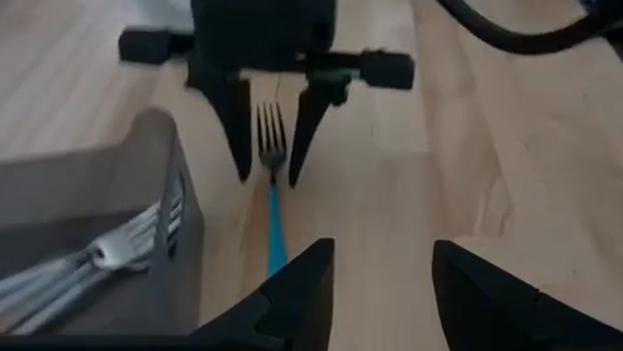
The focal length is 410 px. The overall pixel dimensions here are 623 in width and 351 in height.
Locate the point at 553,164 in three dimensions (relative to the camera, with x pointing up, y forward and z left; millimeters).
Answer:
(9, 297, -186)

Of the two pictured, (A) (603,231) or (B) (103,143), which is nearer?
(A) (603,231)

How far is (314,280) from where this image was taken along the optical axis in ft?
0.258

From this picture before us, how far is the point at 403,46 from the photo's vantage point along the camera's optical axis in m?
0.417

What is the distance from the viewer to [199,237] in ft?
0.902

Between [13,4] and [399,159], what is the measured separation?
0.523 m

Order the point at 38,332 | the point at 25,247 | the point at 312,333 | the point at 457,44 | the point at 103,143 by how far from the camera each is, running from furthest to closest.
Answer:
the point at 457,44
the point at 103,143
the point at 25,247
the point at 38,332
the point at 312,333

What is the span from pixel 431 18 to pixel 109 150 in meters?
0.347

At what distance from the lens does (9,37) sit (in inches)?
19.25

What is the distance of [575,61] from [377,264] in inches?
11.72

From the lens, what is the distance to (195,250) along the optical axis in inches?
10.28

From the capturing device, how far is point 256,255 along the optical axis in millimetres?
271

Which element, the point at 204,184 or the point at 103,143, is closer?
the point at 204,184

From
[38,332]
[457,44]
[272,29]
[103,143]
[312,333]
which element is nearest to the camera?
[312,333]

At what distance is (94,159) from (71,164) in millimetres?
16

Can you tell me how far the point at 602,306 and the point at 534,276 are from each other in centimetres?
4.0

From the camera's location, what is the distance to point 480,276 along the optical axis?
0.077 meters

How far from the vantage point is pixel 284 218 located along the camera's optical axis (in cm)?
28.8

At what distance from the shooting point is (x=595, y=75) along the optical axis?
36.2 cm

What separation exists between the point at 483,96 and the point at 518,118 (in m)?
0.038

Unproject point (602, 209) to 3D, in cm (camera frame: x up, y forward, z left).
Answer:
(-2.4, 26.6, -20.3)

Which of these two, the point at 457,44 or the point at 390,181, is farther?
the point at 457,44

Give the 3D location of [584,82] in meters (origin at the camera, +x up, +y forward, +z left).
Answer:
(0.085, 0.355, -0.251)
